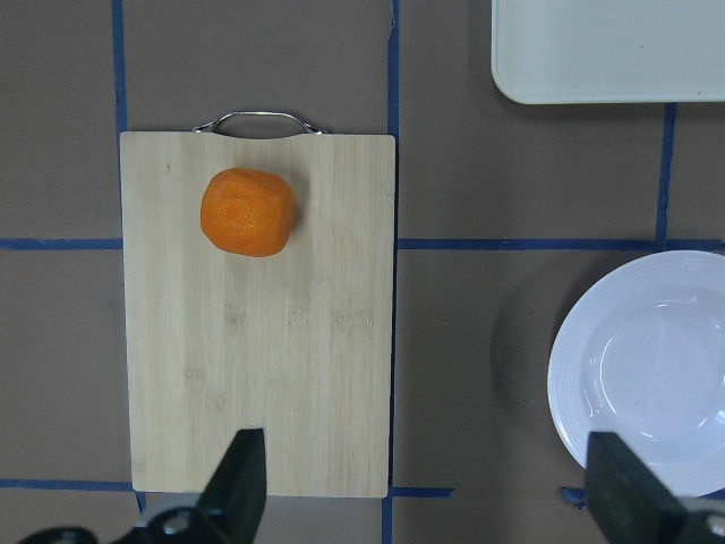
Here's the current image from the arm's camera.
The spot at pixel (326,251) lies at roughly forty-seven centimetres from the camera.
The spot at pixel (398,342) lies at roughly forty-nine centimetres from the camera.
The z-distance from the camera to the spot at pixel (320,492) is fifty centimetres.
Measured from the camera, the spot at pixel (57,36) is forty-seven centimetres away.
